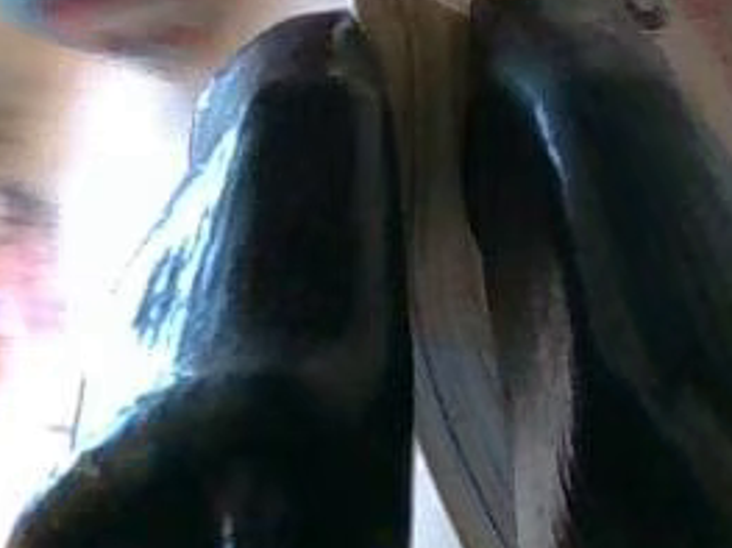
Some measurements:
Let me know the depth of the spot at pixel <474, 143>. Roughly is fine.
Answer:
Roughly 9 cm
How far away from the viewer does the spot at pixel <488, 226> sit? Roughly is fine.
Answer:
Roughly 8 cm
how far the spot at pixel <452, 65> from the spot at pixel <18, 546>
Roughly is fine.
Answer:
Roughly 5 cm
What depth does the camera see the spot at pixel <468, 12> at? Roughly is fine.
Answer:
Roughly 9 cm
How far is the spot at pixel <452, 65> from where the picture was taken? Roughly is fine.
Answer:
Roughly 9 cm
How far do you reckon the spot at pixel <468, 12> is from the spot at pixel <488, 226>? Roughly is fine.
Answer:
Roughly 2 cm
